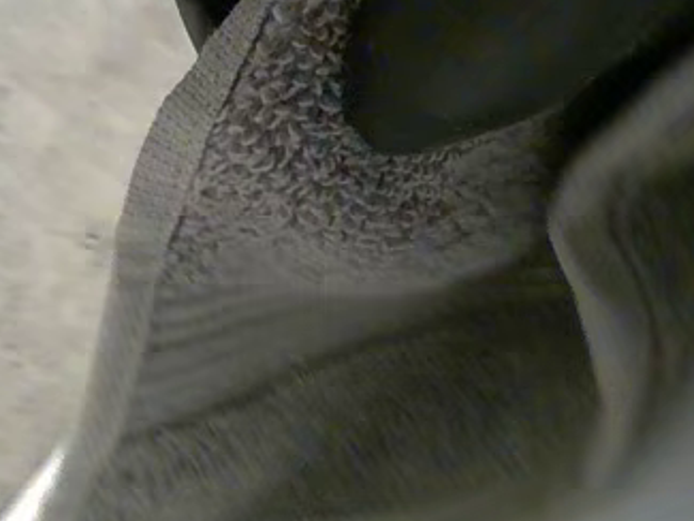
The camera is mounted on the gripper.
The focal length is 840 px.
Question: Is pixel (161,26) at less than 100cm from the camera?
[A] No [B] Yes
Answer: [B] Yes

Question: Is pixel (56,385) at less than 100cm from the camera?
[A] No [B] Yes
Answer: [B] Yes

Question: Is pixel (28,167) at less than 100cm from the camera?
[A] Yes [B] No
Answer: [A] Yes

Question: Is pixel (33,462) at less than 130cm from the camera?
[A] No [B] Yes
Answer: [B] Yes

